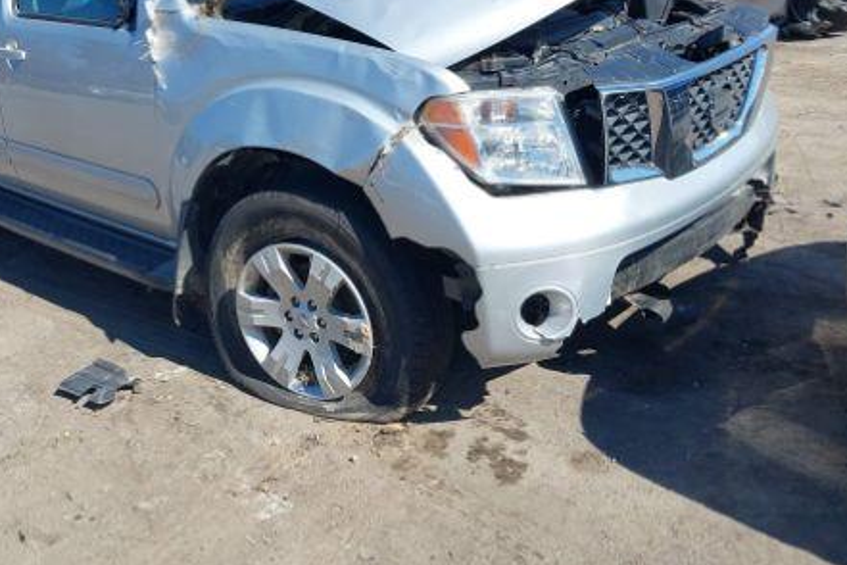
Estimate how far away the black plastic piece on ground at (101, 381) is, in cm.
378.9
